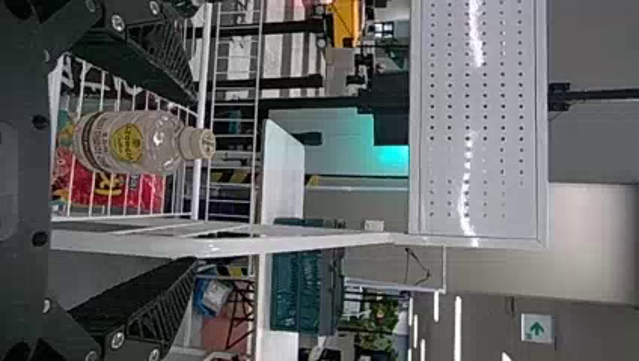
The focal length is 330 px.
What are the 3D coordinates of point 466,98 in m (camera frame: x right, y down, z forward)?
(0.210, -0.119, 0.482)

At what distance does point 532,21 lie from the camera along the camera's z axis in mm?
477

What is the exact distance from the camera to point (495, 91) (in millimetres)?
477

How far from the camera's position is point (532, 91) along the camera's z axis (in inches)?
18.46

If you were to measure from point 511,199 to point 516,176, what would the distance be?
0.033 metres

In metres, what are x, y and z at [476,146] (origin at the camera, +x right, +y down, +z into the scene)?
(0.222, -0.047, 0.475)

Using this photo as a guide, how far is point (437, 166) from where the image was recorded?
480 millimetres

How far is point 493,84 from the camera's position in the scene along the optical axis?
0.477 m

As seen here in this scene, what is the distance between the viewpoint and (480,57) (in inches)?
19.06

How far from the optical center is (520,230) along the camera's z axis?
456mm

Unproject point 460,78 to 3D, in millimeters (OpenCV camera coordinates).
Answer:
(203, -150, 485)

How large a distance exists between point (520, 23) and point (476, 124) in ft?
0.542

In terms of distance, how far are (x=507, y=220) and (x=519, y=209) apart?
0.073 feet

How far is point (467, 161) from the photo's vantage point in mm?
475

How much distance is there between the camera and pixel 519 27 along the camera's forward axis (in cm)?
47.9
